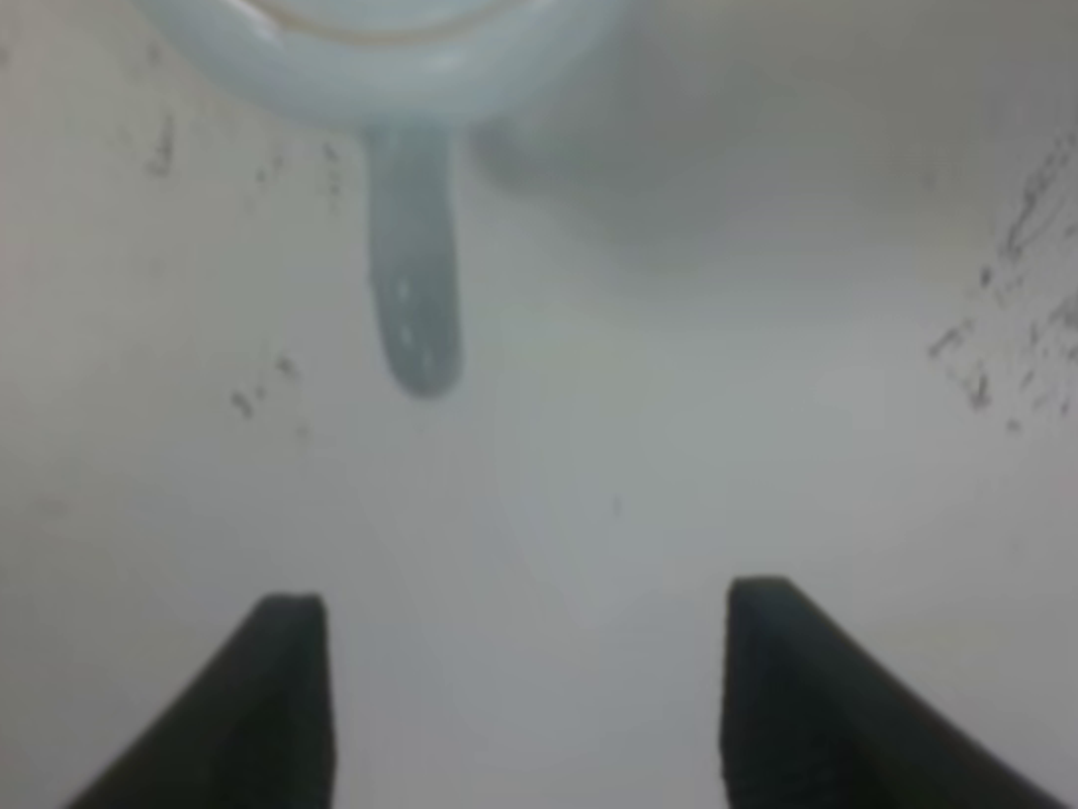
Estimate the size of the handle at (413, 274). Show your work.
Physical size ≈ 4.7 cm
Edges: (405, 125), (421, 395)
Size in the image = sqrt((421 - 405)^2 + (395 - 125)^2) = 270 px
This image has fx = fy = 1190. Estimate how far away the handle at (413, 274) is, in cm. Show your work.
Depth = focal length * physical size / size in the image = 1190 * 4.7 / 270 = 20.7 cm
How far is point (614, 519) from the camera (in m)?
0.217
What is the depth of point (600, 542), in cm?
21.8
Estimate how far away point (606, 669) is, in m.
0.225
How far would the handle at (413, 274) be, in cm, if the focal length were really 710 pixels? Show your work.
Depth = focal length * physical size / size in the image = 710 * 4.7 / 270 = 12.4 cm
